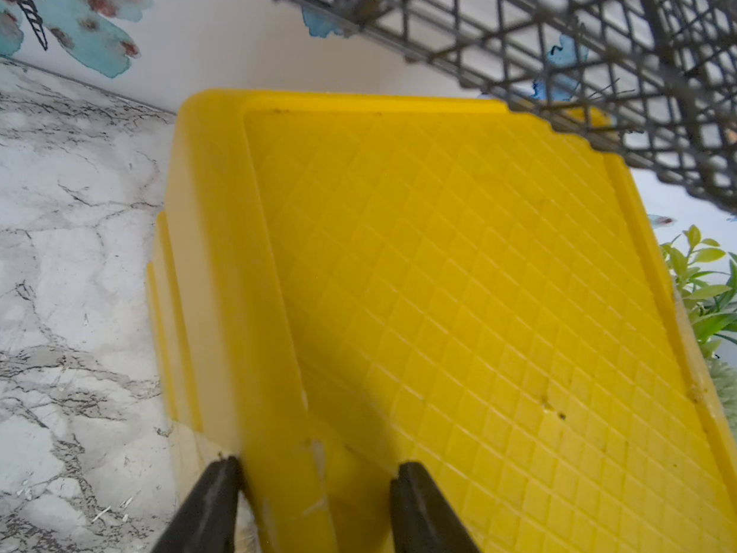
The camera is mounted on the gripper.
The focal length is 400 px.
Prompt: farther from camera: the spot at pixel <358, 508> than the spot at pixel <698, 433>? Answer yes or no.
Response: no

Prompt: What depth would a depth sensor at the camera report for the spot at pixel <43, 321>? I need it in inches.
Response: 9.1 inches

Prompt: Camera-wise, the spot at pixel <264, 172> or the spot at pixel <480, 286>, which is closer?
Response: the spot at pixel <264, 172>

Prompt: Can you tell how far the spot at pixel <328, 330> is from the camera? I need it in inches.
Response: 3.7 inches

